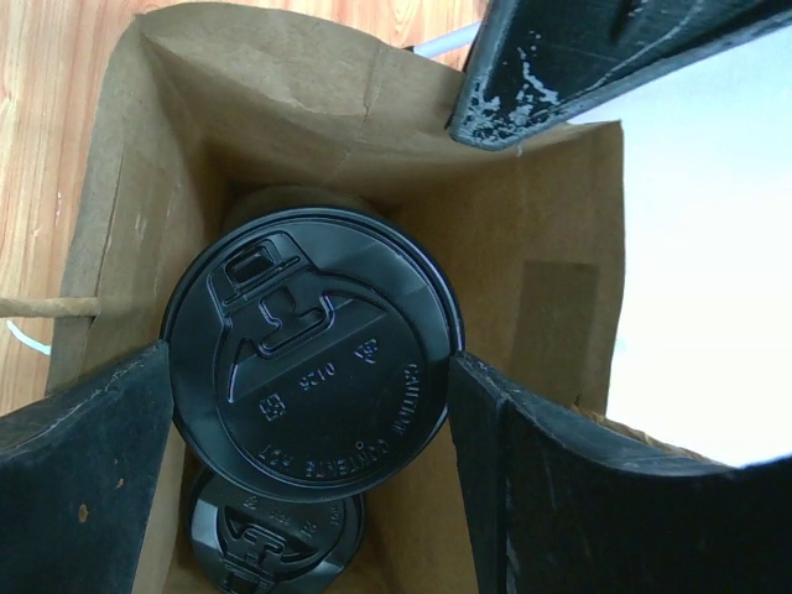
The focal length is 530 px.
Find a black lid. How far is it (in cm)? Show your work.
Location: (312, 333)
Opposite edges: (171, 373), (461, 334)
Span in the image = sqrt((461 - 171)**2 + (373 - 334)**2) = 293 px
Actual span ~ 7.6 cm
Depth = focal length * actual span / span in the image = 530 * 7.6 / 293 = 13.7 cm
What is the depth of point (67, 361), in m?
0.117
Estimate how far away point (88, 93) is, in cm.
29.9
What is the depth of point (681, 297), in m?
0.582
